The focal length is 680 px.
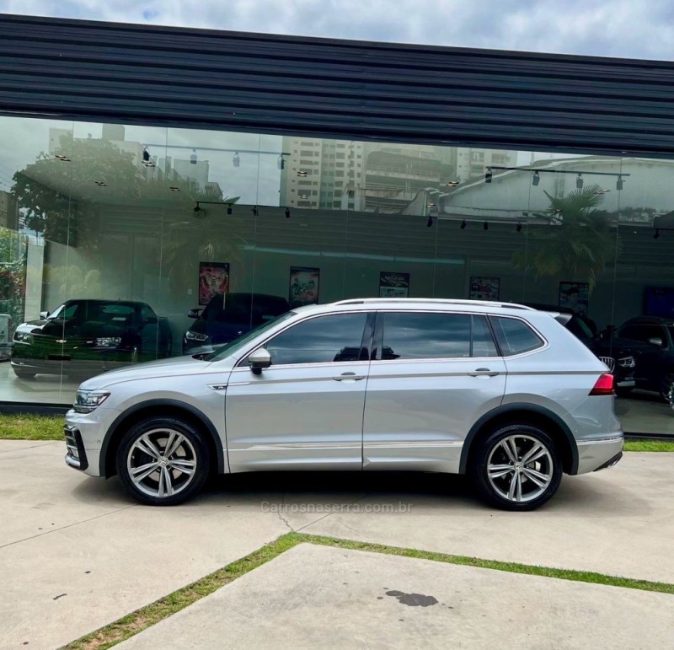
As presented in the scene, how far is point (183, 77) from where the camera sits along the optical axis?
10117 mm

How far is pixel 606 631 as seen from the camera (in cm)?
345

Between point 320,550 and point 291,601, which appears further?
point 320,550

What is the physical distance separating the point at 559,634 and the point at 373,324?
2.92m

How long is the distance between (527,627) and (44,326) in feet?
27.7

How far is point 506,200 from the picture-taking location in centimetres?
1002

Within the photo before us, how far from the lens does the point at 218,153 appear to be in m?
9.97

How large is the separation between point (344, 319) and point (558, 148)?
607cm

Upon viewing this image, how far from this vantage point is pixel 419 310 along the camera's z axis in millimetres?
5801

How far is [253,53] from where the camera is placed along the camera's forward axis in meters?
10.2

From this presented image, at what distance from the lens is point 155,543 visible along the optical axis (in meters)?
4.58

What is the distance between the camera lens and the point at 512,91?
10.3m

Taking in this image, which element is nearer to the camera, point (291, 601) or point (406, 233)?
point (291, 601)

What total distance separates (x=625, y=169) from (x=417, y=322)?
5914mm

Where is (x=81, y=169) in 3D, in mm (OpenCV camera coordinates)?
(-3755, -2277, 9953)

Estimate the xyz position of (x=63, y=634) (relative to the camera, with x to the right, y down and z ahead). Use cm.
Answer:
(-133, 151, 330)

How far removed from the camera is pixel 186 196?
10055 mm

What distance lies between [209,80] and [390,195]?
3217mm

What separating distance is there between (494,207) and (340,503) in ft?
19.3

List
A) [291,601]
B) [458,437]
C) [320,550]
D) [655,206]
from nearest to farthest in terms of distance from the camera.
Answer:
[291,601] < [320,550] < [458,437] < [655,206]

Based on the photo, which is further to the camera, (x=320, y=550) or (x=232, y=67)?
(x=232, y=67)

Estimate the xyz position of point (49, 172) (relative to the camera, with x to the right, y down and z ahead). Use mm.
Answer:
(-4199, -2226, 9891)

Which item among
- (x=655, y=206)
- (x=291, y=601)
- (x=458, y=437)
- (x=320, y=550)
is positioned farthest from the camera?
(x=655, y=206)
